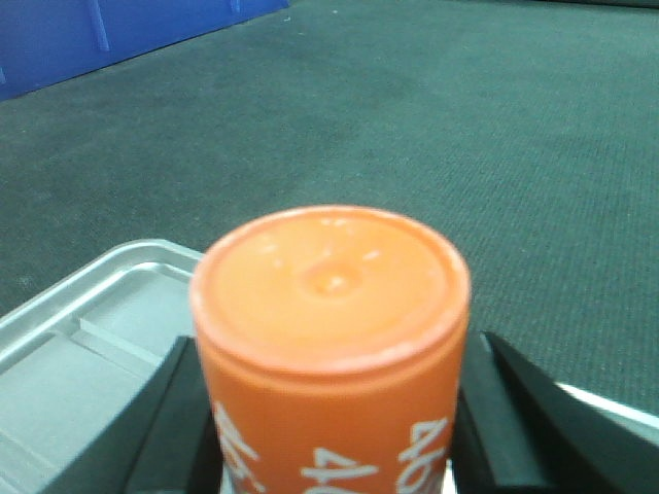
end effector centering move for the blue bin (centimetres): left: 22.0 / up: 6.4
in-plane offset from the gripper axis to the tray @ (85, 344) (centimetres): left: 8.3 / down: 2.9
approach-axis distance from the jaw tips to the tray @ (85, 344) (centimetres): 5.1
